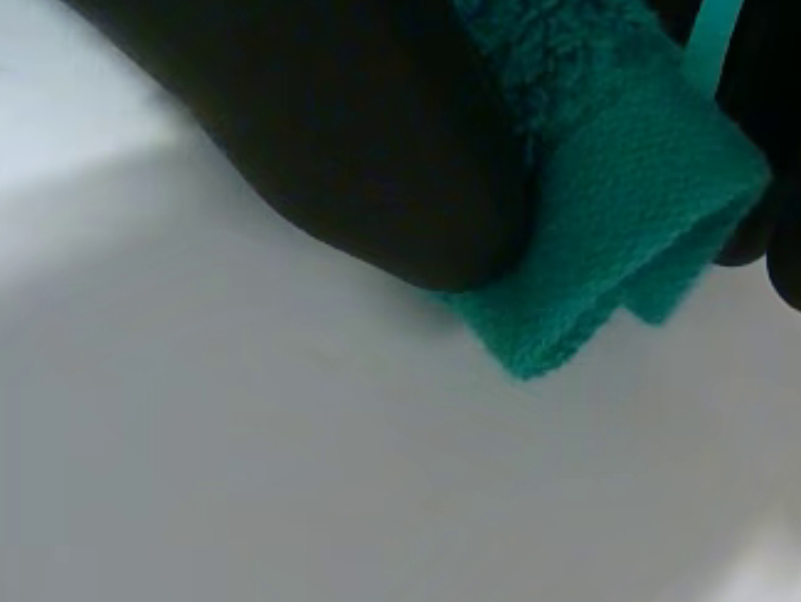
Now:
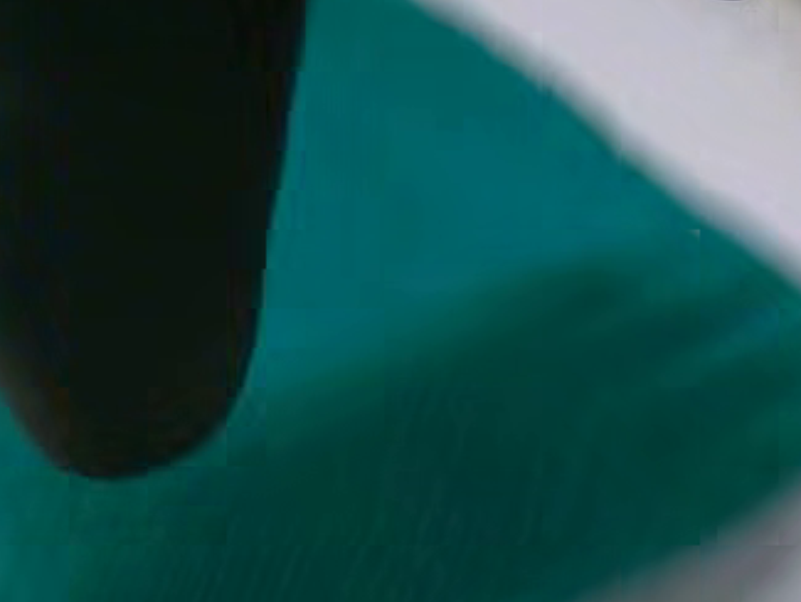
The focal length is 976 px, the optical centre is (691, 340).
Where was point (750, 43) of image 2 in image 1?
out of view
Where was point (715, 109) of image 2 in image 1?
out of view
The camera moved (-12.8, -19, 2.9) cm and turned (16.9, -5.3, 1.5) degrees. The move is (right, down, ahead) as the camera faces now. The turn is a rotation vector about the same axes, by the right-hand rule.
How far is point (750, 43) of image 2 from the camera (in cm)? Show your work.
In image 1: out of view, so can't triangulate
Depth by eye: about 58.0 cm
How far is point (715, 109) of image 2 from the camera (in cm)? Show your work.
In image 1: out of view, so can't triangulate
Depth by eye: about 45.9 cm
